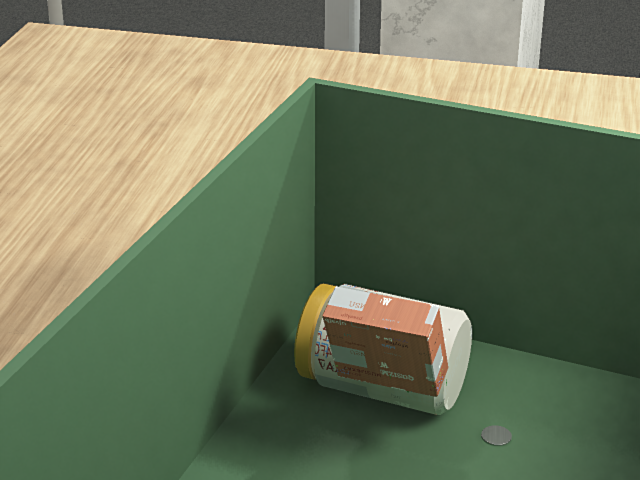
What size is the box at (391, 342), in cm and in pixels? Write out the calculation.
Actual span ≈ 9.0 cm
Endpoints: (326, 329), (445, 353)
Span in pixels = √((445 - 326)² + (353 - 329)²) = 121 px
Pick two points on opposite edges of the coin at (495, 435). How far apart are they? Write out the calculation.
Actual span ≈ 2.4 cm
Endpoints: (481, 435), (511, 435)
Span in pixels = 511 - 481 = 30 px
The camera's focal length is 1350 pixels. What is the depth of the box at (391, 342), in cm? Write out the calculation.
Depth = focal length × actual span / span in pixels = 1350 × 9.0 / 121 = 100.4 cm
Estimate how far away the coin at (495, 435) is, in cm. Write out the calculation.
Depth = focal length × actual span / span in pixels = 1350 × 2.4 / 30 = 108.0 cm
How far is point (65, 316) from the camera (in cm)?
81.6
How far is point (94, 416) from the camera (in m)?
0.87
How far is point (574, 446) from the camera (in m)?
1.05
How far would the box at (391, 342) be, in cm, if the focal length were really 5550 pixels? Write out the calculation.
Depth = focal length × actual span / span in pixels = 5550 × 9.0 / 121 = 412.8 cm
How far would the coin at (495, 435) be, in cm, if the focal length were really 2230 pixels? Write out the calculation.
Depth = focal length × actual span / span in pixels = 2230 × 2.4 / 30 = 178.4 cm
